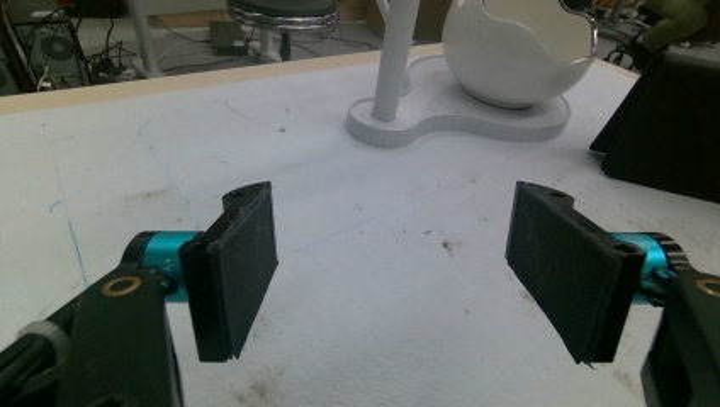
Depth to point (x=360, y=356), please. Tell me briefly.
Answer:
The distance between the lens and point (x=360, y=356) is 16.1 cm.
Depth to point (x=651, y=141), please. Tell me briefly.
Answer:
The distance between the lens and point (x=651, y=141) is 29.0 cm.
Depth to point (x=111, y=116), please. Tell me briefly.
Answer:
The distance between the lens and point (x=111, y=116) is 27.4 cm.
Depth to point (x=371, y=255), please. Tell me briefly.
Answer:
The distance between the lens and point (x=371, y=255) is 20.6 cm.
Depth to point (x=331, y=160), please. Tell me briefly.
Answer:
The distance between the lens and point (x=331, y=160) is 26.9 cm.
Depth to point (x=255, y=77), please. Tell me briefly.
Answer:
The distance between the lens and point (x=255, y=77) is 35.7 cm.
